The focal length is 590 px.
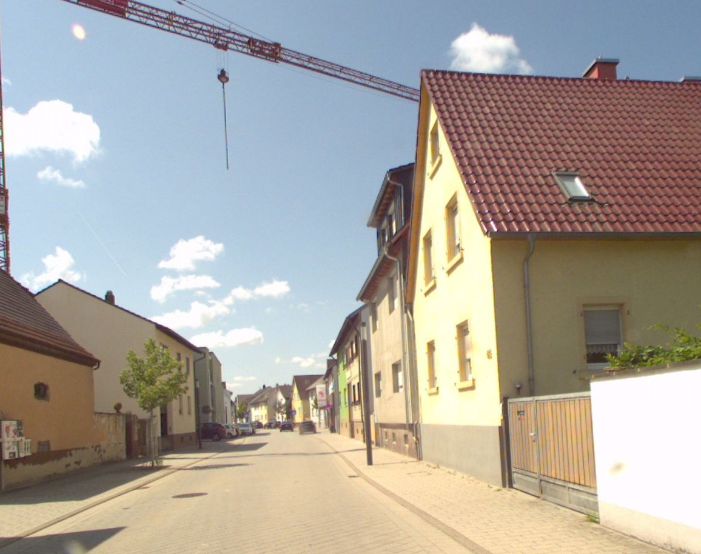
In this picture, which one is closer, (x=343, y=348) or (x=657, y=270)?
(x=657, y=270)

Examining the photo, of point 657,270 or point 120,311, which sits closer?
point 657,270

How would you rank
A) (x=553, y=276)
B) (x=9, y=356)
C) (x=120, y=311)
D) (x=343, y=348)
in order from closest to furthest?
(x=553, y=276) < (x=9, y=356) < (x=120, y=311) < (x=343, y=348)

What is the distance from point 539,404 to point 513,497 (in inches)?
63.0

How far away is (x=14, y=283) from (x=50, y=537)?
58.6 feet

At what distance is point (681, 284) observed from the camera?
12327mm

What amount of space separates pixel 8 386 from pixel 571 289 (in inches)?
585

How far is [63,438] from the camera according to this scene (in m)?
19.4

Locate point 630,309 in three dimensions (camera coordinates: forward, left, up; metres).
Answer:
(12.03, -5.67, -0.69)

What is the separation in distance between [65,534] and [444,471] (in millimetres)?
8765

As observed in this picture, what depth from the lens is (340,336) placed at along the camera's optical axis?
40542 mm

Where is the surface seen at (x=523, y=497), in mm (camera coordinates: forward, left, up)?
(9221, -2877, -3571)

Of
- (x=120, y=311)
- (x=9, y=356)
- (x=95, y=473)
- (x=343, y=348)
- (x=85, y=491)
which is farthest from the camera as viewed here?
(x=343, y=348)

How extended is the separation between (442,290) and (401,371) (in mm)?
6190

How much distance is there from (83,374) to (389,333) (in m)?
11.8

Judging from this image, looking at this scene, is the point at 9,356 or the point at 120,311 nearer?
the point at 9,356

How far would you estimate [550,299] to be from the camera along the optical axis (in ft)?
38.7

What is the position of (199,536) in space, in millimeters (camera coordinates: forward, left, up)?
(7312, 1990, -3384)

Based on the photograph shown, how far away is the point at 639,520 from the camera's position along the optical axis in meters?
6.03

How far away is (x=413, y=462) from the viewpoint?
17.4 metres

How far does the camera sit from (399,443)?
21584mm

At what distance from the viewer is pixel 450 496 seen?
32.9 ft

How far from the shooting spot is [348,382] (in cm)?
4162
